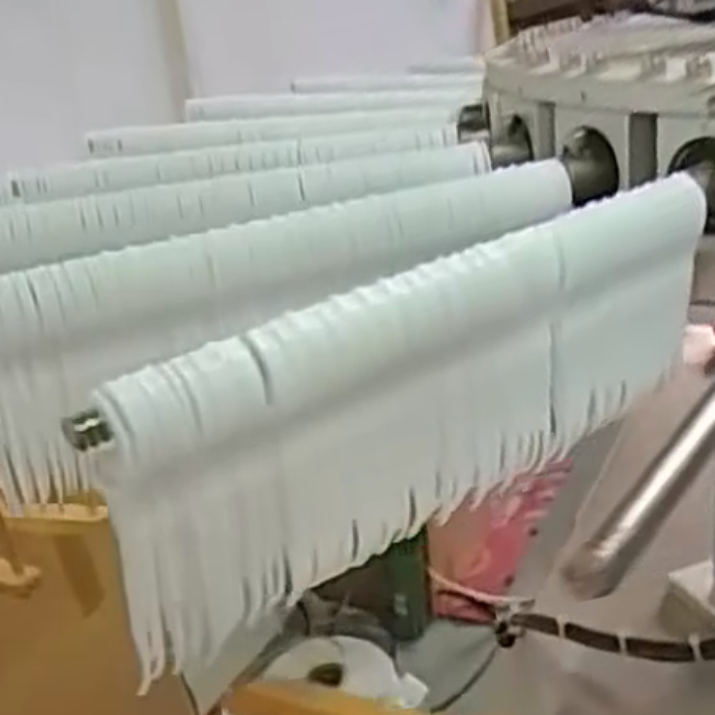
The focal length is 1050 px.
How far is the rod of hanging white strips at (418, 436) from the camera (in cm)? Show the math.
Opposite edges: (111, 526), (690, 301)
Real size ≈ 16.6 cm
Size in the image = √((690 − 111)² + (526 − 301)²) = 621 px
Distance from the camera = focal length × real size / size in the image = 1050 × 16.6 / 621 = 28.1 cm
